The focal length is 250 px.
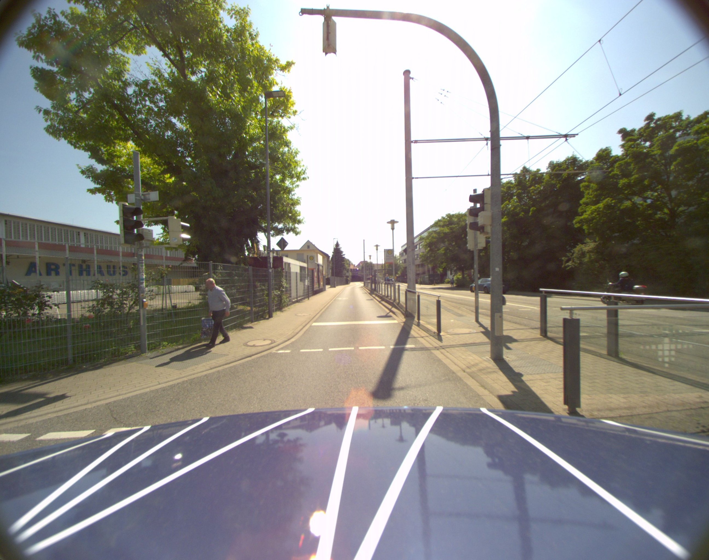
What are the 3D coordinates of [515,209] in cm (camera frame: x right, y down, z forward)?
(1526, -700, 2377)

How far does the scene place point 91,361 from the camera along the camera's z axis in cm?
497

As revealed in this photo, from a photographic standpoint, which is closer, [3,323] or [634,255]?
[3,323]

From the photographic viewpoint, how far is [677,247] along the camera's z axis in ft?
40.1

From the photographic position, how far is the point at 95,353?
538cm

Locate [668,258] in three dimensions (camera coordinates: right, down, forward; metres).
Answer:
(15.99, -1.25, 12.71)

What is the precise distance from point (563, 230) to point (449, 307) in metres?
21.4

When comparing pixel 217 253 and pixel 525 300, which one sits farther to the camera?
pixel 525 300

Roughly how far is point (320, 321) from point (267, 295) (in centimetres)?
239

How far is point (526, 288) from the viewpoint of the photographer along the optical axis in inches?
986

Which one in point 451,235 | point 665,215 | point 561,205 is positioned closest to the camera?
point 665,215

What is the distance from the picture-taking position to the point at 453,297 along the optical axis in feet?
54.4

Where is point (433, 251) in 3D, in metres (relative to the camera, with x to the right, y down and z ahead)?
(13.41, -5.34, 43.03)

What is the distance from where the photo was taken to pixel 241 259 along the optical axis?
13.4 metres

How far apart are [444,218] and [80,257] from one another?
44.1 m

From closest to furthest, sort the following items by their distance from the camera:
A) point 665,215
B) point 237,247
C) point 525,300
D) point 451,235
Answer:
1. point 237,247
2. point 525,300
3. point 665,215
4. point 451,235

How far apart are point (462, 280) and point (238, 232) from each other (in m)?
33.6

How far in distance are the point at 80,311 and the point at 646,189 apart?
2720 cm

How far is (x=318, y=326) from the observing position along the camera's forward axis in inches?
372

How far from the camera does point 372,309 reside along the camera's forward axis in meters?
13.1

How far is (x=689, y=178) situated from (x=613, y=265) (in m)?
5.67

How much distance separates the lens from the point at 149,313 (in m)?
5.86

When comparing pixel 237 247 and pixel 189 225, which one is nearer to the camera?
pixel 189 225
